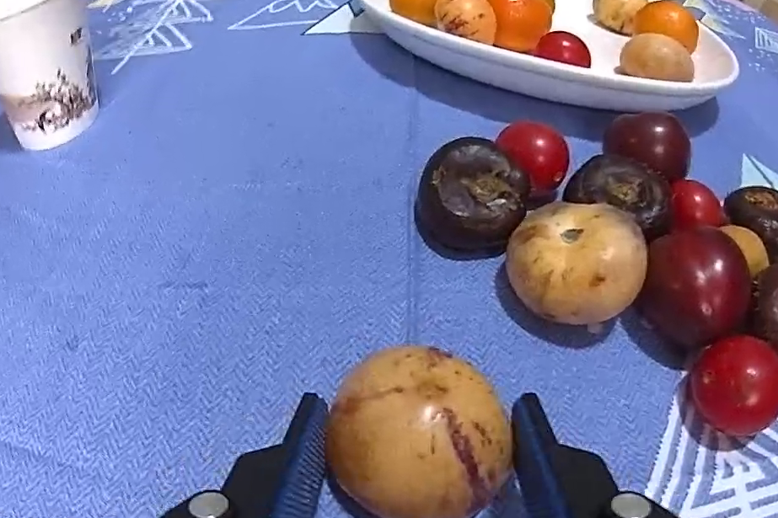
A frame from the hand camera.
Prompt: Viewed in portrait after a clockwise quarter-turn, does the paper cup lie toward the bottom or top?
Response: top

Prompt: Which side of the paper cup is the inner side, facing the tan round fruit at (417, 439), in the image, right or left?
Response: right

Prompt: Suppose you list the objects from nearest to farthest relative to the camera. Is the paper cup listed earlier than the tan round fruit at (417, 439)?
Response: no

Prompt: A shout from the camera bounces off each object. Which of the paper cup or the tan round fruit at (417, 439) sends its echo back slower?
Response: the paper cup

